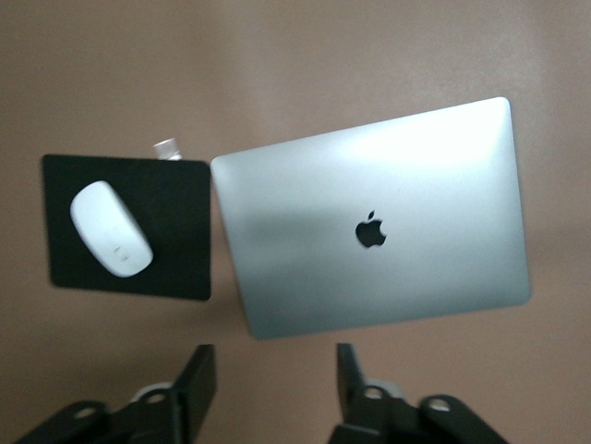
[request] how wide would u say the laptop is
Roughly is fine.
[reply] ~0.21 m
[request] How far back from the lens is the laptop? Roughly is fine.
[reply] ~0.37 m
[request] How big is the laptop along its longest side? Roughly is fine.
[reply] ~0.30 m
